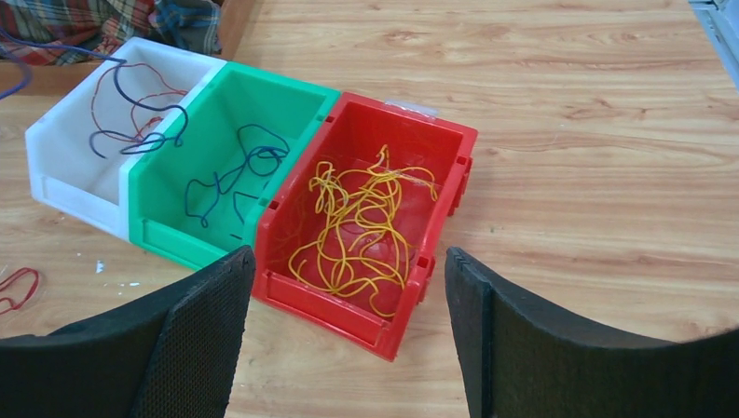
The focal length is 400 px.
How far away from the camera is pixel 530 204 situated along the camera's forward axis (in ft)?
1.202

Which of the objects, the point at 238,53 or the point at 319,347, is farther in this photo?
the point at 238,53

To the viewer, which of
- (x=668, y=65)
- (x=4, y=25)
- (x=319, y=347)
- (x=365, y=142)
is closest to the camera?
(x=319, y=347)

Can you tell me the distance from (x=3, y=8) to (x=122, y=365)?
0.493m

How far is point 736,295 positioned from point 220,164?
45.3 cm

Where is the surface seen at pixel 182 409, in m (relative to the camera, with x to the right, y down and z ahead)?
(-0.043, 0.046, 0.090)

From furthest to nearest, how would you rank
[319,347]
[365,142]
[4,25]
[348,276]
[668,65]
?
1. [668,65]
2. [4,25]
3. [365,142]
4. [348,276]
5. [319,347]

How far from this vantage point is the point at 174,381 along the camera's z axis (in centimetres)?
8.7

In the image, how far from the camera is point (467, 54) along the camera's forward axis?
47.7 centimetres

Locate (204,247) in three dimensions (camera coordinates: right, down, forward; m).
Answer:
(-0.129, 0.030, 0.312)

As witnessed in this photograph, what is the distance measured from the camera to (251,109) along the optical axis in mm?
393

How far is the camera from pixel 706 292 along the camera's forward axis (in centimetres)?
31.5

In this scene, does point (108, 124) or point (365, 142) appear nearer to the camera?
point (365, 142)

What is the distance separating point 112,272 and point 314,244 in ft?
0.609

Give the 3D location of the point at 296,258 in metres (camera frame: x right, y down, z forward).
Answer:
(-0.061, 0.041, 0.337)

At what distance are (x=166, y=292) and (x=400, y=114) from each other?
0.259m

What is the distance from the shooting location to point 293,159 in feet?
1.015

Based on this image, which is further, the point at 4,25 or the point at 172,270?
the point at 4,25

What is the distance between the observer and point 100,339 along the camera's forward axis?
66 millimetres

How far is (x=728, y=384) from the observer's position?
1.51 inches

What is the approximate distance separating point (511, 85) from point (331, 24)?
246 millimetres

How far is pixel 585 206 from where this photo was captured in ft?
1.186

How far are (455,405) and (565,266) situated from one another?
0.145 metres
